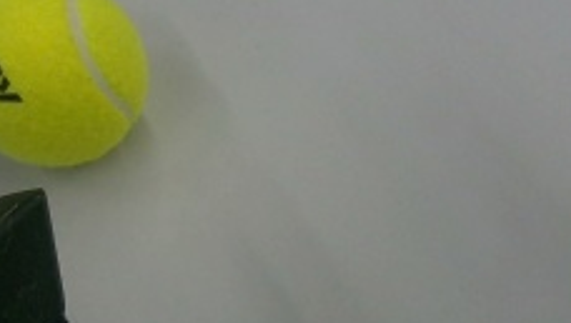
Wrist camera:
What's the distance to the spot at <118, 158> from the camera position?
roughly 21.8 cm
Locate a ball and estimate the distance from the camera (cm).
<43, 63>, 16.9 cm
